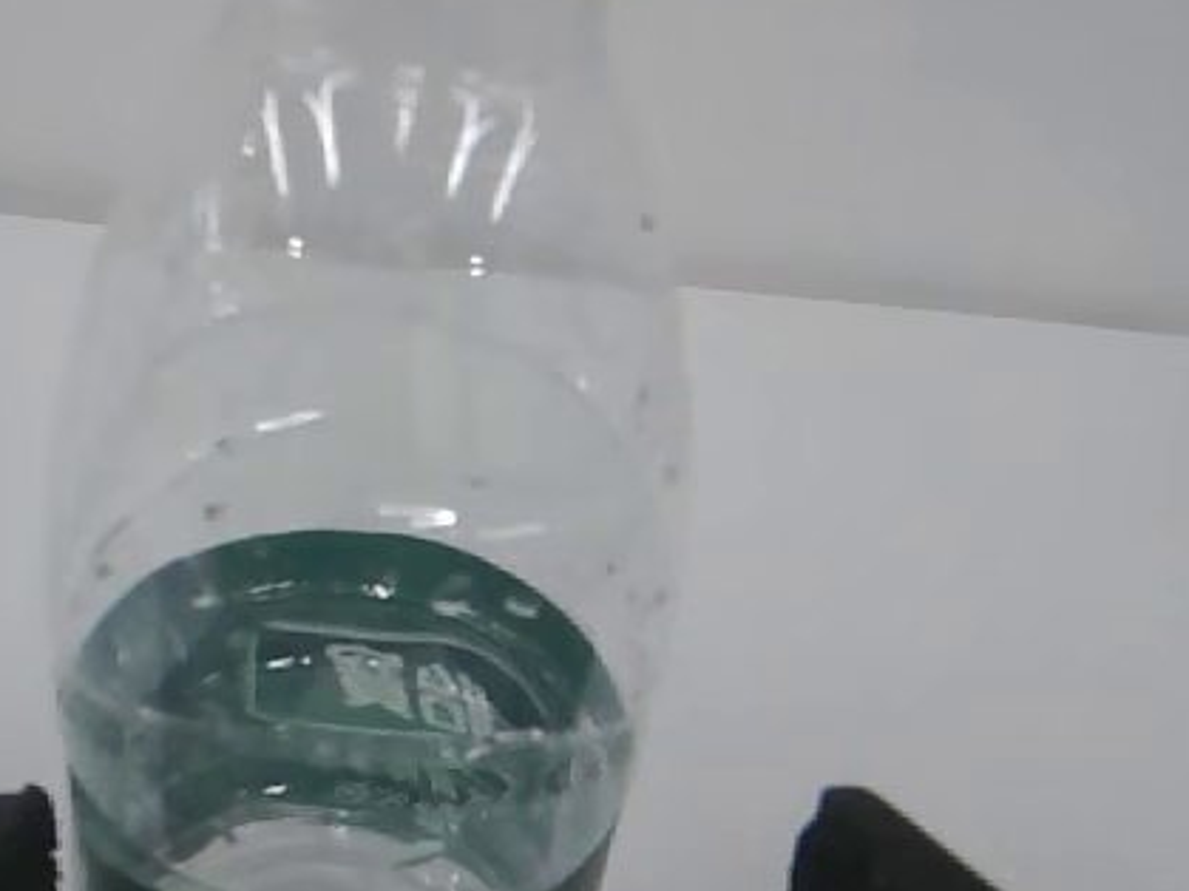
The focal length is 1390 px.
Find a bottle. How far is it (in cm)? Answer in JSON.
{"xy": [373, 444], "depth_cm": 32.9}
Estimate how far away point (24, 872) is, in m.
0.11
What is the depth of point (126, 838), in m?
0.13
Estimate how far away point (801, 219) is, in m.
0.42
